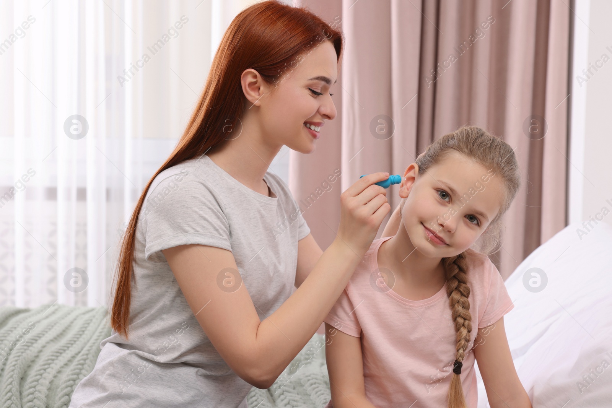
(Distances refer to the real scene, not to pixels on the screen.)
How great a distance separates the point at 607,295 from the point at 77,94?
2135 millimetres

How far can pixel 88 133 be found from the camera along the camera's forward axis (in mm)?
2123

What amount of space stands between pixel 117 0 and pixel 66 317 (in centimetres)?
144

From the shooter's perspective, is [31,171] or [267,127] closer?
[267,127]

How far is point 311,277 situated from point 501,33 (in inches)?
63.9

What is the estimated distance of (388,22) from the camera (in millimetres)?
1944

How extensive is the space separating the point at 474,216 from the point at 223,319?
468 millimetres

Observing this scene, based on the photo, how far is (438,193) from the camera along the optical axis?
844mm

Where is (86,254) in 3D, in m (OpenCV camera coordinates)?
(-1.05, 0.24, 2.21)

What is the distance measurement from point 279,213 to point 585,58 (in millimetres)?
1361

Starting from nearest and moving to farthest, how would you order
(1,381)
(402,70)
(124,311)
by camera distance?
(124,311), (1,381), (402,70)

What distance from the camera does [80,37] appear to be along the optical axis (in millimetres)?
2082

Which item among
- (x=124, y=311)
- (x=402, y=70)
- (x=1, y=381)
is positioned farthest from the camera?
(x=402, y=70)

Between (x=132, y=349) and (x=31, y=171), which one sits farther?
(x=31, y=171)

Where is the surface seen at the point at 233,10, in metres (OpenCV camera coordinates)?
(-0.33, -0.88, 2.11)

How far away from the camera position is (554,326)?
101 centimetres

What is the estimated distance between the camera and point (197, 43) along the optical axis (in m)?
2.12

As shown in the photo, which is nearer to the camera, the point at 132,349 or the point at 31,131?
the point at 132,349

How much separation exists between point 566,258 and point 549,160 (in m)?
0.76

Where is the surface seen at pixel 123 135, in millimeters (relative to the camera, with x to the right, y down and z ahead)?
(-837, -315, 2139)

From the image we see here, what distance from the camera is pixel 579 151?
5.57ft

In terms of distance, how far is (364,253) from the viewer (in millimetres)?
821

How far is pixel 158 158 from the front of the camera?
2.21 metres
